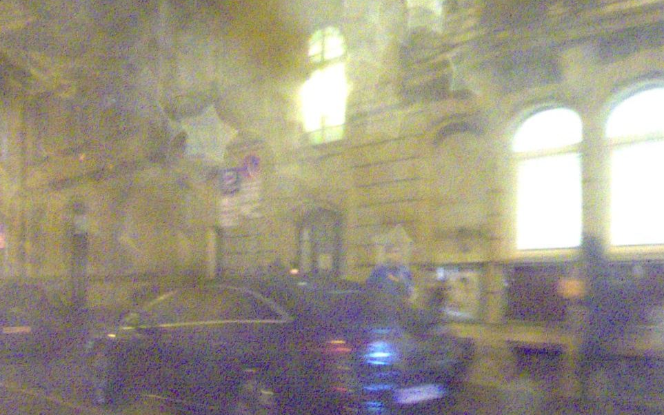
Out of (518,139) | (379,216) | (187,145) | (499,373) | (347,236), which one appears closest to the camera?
(499,373)

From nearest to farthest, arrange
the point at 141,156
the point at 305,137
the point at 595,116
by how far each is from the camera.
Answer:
the point at 595,116 < the point at 305,137 < the point at 141,156

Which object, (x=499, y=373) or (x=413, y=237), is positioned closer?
(x=499, y=373)

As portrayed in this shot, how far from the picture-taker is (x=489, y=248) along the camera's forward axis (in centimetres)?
915

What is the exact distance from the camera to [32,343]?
14446 millimetres

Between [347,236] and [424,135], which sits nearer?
[424,135]

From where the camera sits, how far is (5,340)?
1401 cm

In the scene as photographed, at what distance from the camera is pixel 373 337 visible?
5696 millimetres

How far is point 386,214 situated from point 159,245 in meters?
7.34

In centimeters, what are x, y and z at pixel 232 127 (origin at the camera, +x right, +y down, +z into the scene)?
(-183, -146, 1378)

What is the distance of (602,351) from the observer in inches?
270

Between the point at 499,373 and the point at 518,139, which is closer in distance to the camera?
the point at 499,373

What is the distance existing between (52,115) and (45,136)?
627mm

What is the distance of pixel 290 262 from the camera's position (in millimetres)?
12827

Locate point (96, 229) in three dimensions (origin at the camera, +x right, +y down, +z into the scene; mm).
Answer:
(-6010, 591, 19066)

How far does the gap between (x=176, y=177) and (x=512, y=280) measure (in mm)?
9209

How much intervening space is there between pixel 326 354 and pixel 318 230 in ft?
23.4

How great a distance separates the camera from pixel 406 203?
1033cm

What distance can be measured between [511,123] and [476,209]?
130 cm

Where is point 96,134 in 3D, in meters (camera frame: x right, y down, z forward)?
(-6.03, -1.79, 19.34)

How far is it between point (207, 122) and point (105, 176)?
539cm

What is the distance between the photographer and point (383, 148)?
424 inches

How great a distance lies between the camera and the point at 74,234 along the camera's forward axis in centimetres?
2080
